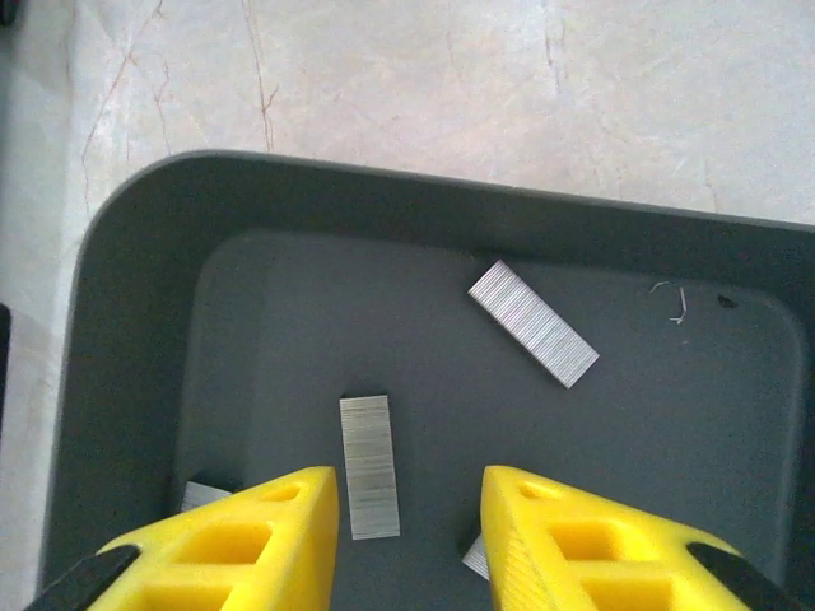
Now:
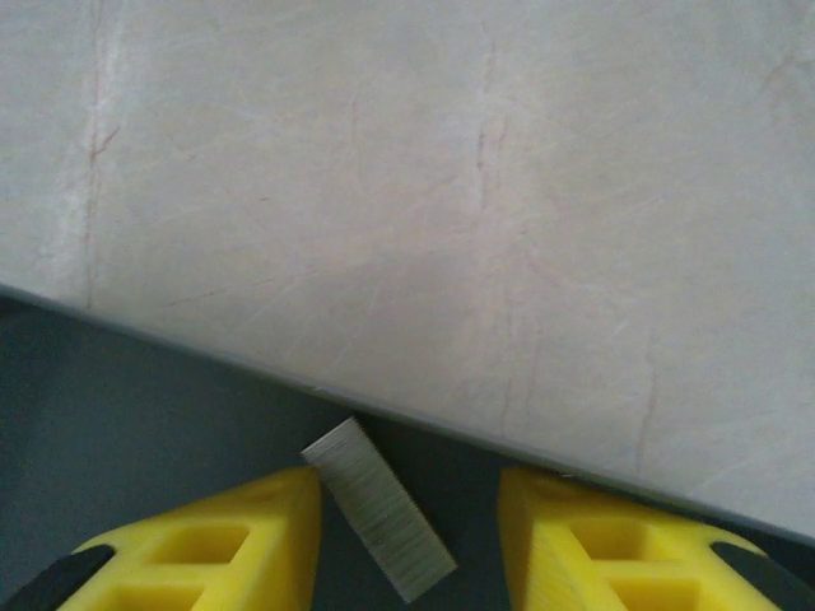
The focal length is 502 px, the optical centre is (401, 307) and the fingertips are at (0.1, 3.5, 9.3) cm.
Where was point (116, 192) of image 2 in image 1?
[285, 133]
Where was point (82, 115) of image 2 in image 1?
[250, 82]
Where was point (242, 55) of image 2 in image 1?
[359, 14]
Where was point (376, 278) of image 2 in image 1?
[490, 160]
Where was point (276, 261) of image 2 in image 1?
[413, 162]
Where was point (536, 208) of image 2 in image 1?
[599, 85]
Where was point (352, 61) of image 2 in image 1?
[439, 3]
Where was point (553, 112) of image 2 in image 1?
[598, 11]
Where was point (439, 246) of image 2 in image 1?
[532, 127]
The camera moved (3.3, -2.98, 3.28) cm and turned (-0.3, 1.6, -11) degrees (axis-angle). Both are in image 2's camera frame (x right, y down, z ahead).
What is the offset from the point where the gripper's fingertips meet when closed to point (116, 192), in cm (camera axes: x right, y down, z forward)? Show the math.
In image 1: (285, 133)
Lens distortion: small
Corrected for the turn = (285, 133) rotated by (0.3, -1.6, 11) degrees = (306, 109)
Shift in x = 306 - 116 = 190 px
Pixels from centre = 306 - 401 = -95 px
Depth = (focal length * move right - pixels from centre * move ahead) / shift = (502 * 3.3 - (-95) * 3.28) / 190 = (1656.6 - (-311.6)) / 190 = 1968.2 / 190 = 10.4 cm
Right of the camera = (x - centre x) * depth / focal length = (116 - 401) * 10.4 / 502 = -5.9 cm
Down from the camera = (y - centre y) * depth / focal length = (192 - 307) * 10.4 / 502 = -2.4 cm
Offset = (right, down, depth) - fingertips = (-5.9, -2.4, 10.4) - (0.1, 3.5, 9.3) = (-6.0, -5.9, 1.1) cm
Between the fingers? no
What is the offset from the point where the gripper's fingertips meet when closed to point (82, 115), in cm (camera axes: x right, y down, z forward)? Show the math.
In image 1: (250, 82)
Lens distortion: small
Corrected for the turn = (250, 82) rotated by (0.3, -1.6, 11) degrees = (281, 51)
Shift in x = 281 - 82 = 199 px
Pixels from centre = 281 - 401 = -120 px
Depth = (focal length * move right - pixels from centre * move ahead) / shift = (502 * 3.3 - (-120) * 3.28) / 199 = (1656.6 - (-393.6)) / 199 = 2050.2 / 199 = 10.3 cm
Right of the camera = (x - centre x) * depth / focal length = (82 - 401) * 10.3 / 502 = -6.5 cm
Down from the camera = (y - centre y) * depth / focal length = (115 - 307) * 10.3 / 502 = -3.9 cm
Offset = (right, down, depth) - fingertips = (-6.5, -3.9, 10.3) - (0.1, 3.5, 9.3) = (-6.6, -7.4, 1.0) cm
Between the fingers? no
